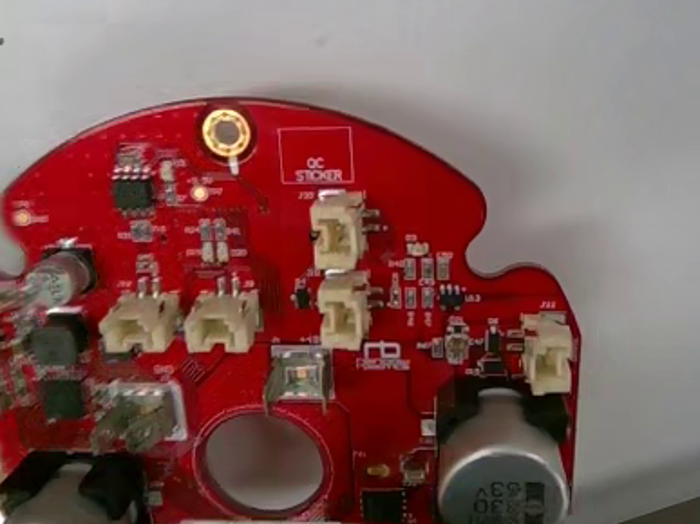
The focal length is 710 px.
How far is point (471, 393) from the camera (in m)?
0.097
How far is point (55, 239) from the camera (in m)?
0.093
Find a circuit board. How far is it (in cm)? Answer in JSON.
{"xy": [339, 284], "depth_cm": 9.2}
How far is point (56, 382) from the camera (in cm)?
9.8
